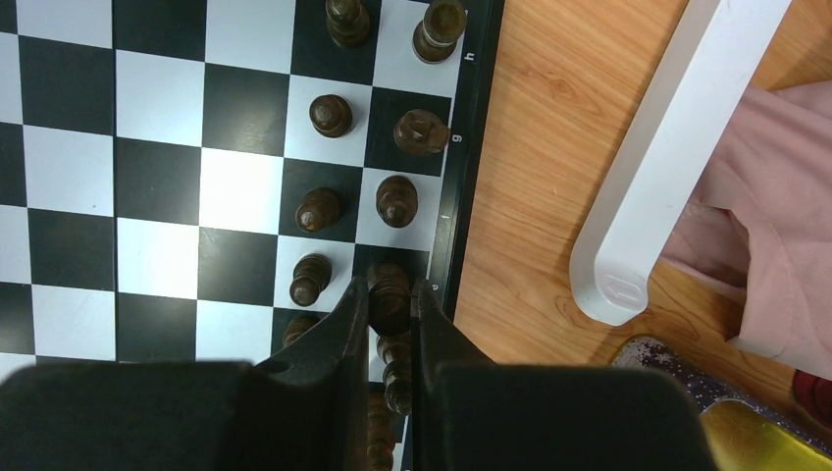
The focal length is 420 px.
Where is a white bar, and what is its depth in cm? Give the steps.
Location: (726, 28)
Edges: (629, 129), (704, 165)
Size in the image = sqrt((704 - 629)^2 + (165 - 129)^2) = 83 px
Real size ≈ 3.3 cm
Distance = focal length * real size / size in the image = 420 * 3.3 / 83 = 16.7 cm
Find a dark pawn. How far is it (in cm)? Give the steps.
Location: (396, 198)
Edges: (376, 201), (417, 201)
Size in the image = 417 - 376 = 41 px
Real size ≈ 1.4 cm
Distance = focal length * real size / size in the image = 420 * 1.4 / 41 = 14.3 cm
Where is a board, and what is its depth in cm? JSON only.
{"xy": [166, 156], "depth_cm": 16.3}
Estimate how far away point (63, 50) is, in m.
0.15
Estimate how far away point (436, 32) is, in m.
0.13
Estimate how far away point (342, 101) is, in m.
0.15
